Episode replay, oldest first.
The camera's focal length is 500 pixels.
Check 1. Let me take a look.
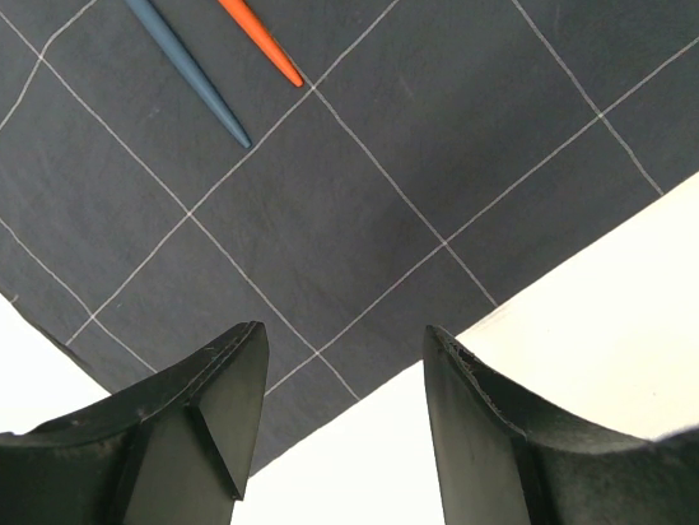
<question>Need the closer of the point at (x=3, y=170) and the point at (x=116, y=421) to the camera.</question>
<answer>Looking at the point at (x=3, y=170) and the point at (x=116, y=421), what sits nearer the lens is the point at (x=116, y=421).</answer>
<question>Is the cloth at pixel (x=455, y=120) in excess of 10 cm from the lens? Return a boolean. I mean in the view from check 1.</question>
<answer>True</answer>
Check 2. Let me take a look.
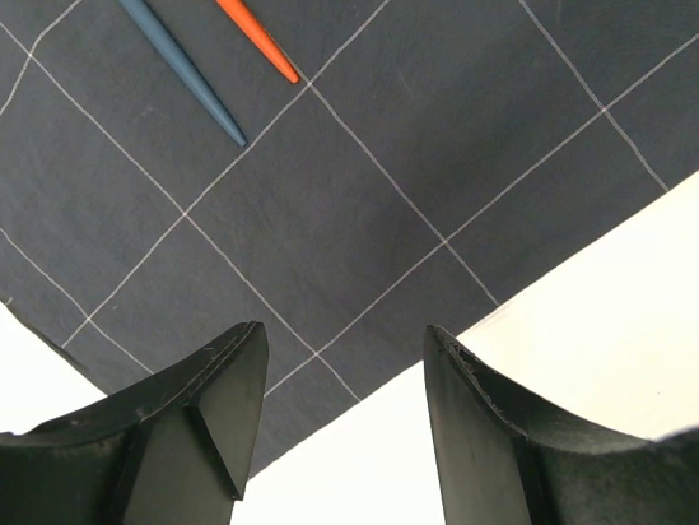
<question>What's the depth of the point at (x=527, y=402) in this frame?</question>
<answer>From the look of it, the point at (x=527, y=402) is 8.5 cm from the camera.</answer>
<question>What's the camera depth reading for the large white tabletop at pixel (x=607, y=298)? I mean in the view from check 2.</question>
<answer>Seen from the camera, the large white tabletop at pixel (x=607, y=298) lies at a depth of 23.0 cm.</answer>
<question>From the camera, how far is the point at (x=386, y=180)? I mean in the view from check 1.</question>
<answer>Looking through the camera, the point at (x=386, y=180) is about 23.4 cm away.</answer>
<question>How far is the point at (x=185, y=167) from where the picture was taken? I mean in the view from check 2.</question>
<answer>The range from the camera to the point at (x=185, y=167) is 24.2 cm.</answer>
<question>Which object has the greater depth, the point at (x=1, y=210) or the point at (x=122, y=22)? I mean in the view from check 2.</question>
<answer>Comparing the point at (x=122, y=22) and the point at (x=1, y=210), the more distant object is the point at (x=1, y=210).</answer>
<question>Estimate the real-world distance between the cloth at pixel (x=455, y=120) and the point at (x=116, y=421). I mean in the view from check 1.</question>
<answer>A string stretched from the cloth at pixel (x=455, y=120) to the point at (x=116, y=421) would measure 19.0 cm.</answer>
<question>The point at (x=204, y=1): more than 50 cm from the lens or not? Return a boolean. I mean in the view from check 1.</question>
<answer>False</answer>
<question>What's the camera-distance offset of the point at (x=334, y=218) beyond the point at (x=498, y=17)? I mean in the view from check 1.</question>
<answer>Behind the point at (x=498, y=17), at a greater camera distance, sits the point at (x=334, y=218), by 3.5 cm.</answer>
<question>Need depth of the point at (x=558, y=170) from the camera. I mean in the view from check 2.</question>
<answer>The distance from the camera to the point at (x=558, y=170) is 21.7 cm.</answer>
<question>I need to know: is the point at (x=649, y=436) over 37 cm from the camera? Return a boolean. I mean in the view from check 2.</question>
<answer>False</answer>
